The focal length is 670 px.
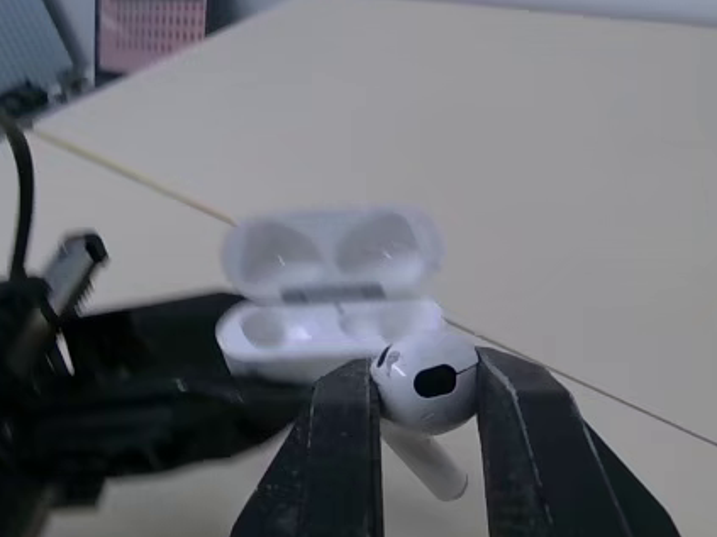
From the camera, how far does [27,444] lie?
0.159m

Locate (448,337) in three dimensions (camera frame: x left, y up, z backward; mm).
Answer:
(-13, -10, -98)

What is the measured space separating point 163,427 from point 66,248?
0.266ft

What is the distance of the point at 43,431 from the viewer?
0.160 meters

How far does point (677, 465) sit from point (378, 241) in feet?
0.609

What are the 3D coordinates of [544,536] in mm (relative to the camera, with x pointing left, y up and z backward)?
(-18, -26, -62)

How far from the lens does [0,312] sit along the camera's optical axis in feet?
0.564

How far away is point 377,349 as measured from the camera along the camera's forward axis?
128 mm

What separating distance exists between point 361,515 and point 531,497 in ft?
0.058

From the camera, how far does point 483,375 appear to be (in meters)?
0.093

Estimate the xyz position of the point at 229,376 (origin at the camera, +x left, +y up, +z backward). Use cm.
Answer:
(2.9, -2.4, -14.7)

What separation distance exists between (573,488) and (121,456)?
0.121 meters

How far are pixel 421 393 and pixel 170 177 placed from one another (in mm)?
502

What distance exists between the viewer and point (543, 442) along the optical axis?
2.76 inches

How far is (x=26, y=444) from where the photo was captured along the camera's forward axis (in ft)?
0.522

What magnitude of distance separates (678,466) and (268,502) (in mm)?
237

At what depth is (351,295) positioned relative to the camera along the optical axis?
0.141m

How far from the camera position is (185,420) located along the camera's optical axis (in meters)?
0.149
